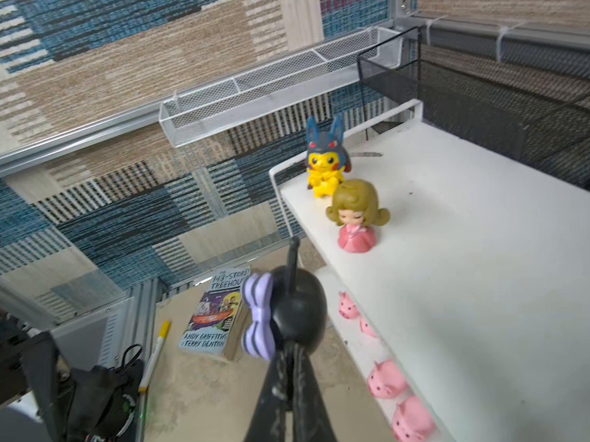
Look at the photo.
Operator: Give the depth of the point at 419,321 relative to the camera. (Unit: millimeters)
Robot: Depth: 173 mm.
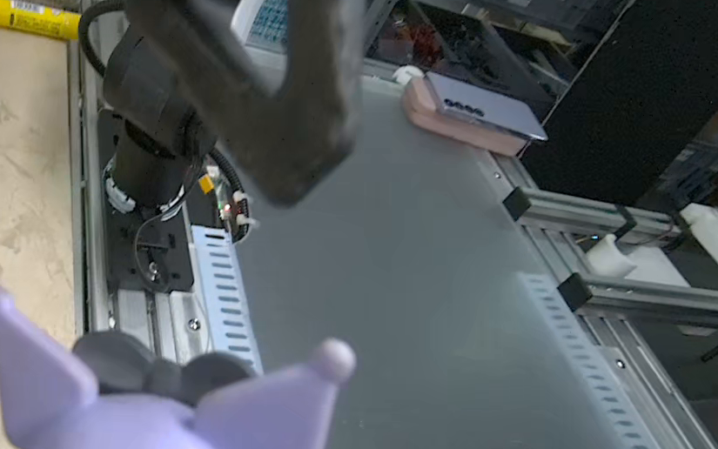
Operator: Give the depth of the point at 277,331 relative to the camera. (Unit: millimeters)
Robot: Depth: 470 mm.
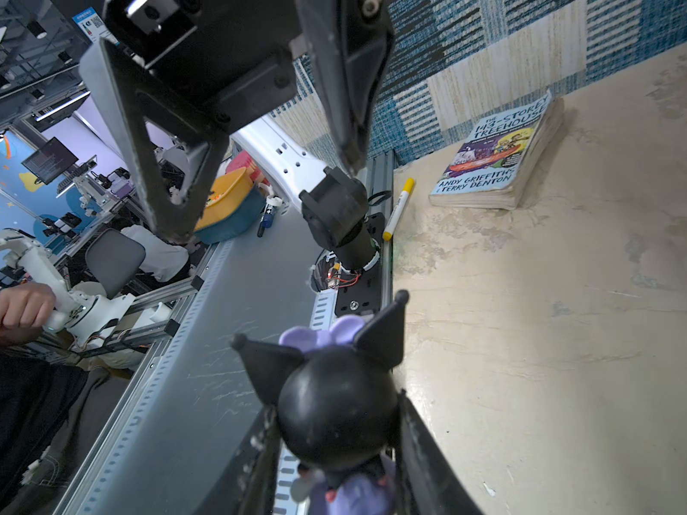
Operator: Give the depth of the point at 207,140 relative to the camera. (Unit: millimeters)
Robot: Depth: 152 mm.
